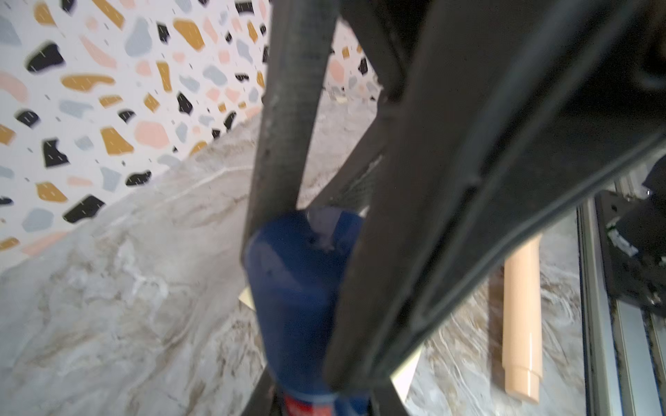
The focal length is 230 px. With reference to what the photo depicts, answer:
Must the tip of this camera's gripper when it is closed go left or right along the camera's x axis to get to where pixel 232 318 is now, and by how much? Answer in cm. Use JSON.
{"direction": "left", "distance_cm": 11.9}

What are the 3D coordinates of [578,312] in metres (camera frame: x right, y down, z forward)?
(0.296, 0.103, 0.275)

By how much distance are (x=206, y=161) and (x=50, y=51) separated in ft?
0.800

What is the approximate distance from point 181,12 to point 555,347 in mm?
756

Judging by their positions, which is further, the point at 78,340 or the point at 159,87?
the point at 159,87

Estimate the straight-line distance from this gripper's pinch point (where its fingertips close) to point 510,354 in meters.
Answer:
0.242

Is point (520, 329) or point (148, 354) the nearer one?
point (520, 329)

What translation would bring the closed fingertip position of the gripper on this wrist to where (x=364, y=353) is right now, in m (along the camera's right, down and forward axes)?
(0.006, -0.033, -0.060)

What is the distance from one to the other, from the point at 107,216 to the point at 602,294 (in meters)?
0.752

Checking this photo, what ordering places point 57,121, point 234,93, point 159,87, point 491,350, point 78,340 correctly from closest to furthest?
point 491,350
point 78,340
point 57,121
point 159,87
point 234,93

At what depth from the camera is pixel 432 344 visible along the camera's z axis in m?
0.262

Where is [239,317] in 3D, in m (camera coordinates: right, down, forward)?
(-0.111, 0.115, 0.292)

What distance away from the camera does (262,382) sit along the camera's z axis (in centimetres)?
7.1

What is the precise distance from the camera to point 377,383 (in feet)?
0.131

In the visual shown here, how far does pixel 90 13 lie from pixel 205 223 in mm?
341

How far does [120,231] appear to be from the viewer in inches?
15.45

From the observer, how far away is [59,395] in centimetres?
25.0

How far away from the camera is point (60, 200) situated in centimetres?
39.7

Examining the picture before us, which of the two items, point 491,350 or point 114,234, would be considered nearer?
point 491,350

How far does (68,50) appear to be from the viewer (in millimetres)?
352

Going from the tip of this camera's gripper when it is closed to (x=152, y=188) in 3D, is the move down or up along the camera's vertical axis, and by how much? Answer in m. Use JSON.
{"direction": "up", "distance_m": 0.107}

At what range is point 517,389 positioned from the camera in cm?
21.5

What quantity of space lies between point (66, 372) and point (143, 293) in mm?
98

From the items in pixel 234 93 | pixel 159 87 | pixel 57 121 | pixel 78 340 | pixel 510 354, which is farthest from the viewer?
pixel 234 93

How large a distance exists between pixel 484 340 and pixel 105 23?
68.6 cm

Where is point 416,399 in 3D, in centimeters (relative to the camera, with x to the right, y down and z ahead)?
(8.8, 16.8, 23.2)

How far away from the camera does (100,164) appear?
42.6cm
